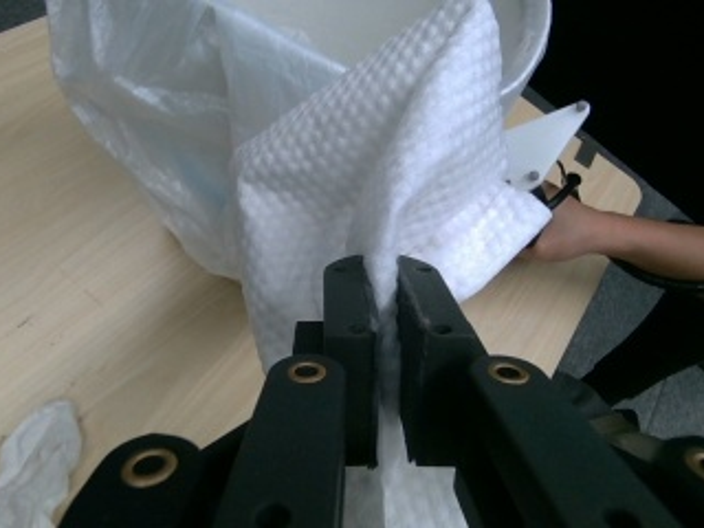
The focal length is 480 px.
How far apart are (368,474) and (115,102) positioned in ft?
0.650

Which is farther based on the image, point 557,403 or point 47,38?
point 47,38

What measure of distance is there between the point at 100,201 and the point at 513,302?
381mm

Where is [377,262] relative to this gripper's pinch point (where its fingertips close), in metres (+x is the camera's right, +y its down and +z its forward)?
(0.000, -0.008, -0.008)

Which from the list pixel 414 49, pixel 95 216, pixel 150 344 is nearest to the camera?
pixel 414 49

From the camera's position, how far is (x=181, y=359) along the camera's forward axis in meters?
0.349

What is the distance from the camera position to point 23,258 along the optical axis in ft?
1.146

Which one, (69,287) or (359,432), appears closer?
(359,432)

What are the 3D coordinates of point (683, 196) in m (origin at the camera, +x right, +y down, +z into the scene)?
(0.907, -0.184, 1.334)

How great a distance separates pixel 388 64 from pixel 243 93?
8.4 centimetres

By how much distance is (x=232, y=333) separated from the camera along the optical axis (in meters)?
0.369

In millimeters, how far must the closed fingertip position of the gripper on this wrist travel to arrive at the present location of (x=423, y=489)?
43

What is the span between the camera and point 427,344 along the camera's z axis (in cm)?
7.8

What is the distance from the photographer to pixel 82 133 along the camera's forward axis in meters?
0.413

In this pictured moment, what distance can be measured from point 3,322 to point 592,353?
1312 mm

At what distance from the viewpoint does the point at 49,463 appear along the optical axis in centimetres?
28.5

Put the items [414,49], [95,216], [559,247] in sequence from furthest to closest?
1. [559,247]
2. [95,216]
3. [414,49]

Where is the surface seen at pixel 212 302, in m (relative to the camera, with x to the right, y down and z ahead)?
(-0.111, 0.031, 0.376)

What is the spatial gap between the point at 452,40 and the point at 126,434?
31.4 centimetres

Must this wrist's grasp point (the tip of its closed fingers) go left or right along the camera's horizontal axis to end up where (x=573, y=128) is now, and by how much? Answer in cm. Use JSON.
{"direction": "right", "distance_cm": 13.9}

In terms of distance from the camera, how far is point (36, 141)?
1.302ft

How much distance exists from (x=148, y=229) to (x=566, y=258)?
35.5cm

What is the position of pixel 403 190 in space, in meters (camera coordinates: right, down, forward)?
(0.012, -0.017, 0.112)

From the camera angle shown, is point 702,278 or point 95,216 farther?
point 702,278

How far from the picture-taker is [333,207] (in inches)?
5.43

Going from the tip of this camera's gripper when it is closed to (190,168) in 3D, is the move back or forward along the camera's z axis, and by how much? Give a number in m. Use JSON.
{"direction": "forward", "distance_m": 0.128}

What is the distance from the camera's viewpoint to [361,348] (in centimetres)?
8.0
